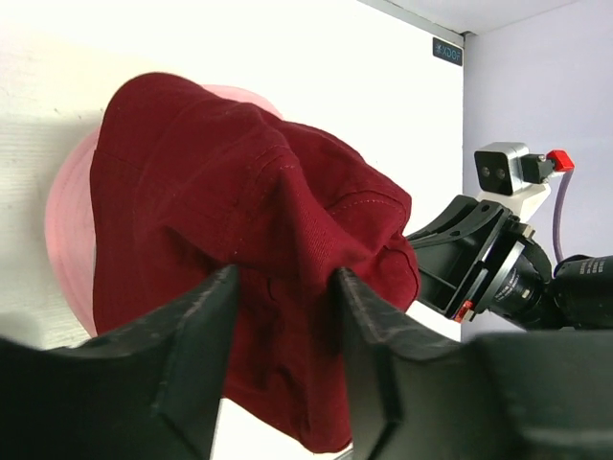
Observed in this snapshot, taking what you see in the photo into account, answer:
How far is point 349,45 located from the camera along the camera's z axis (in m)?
0.551

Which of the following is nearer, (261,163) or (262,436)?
(261,163)

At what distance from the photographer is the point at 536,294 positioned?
324mm

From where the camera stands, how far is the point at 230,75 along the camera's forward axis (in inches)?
17.07

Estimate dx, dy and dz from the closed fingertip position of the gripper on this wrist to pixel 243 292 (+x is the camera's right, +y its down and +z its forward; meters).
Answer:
(-0.017, 0.007, 0.004)

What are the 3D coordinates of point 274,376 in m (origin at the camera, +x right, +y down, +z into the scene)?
(-0.011, 0.060, 0.158)

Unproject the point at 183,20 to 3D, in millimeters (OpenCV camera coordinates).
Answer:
(-123, -226, 395)

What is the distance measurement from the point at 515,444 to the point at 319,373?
113 millimetres

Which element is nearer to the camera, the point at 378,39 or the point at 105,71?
the point at 105,71

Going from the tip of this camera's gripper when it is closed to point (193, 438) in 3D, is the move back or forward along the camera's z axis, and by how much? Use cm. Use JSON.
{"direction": "back", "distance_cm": 6.5}

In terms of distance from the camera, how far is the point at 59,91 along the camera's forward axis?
33.0 cm

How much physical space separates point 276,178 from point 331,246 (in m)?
0.032

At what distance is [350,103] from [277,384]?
484 millimetres

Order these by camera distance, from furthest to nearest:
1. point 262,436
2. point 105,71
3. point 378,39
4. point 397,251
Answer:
point 378,39 > point 262,436 > point 105,71 > point 397,251

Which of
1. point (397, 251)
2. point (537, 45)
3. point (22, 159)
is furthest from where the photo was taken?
point (537, 45)

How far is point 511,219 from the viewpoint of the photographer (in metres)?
0.302

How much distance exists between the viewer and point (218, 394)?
107mm

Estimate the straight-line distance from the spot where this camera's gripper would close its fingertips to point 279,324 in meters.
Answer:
0.021

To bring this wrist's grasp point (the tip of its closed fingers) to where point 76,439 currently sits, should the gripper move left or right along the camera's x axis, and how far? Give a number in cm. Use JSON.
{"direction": "left", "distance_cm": 2.2}

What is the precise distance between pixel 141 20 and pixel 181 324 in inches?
15.23

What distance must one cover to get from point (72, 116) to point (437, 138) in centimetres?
60.4

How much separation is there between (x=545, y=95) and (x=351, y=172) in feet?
2.414

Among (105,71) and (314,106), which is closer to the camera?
(105,71)

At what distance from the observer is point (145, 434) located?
2.52 inches

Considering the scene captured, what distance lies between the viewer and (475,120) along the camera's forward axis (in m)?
0.802

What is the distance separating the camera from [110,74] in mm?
355

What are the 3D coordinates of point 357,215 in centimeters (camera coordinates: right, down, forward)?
(2.4, -0.8, 15.4)
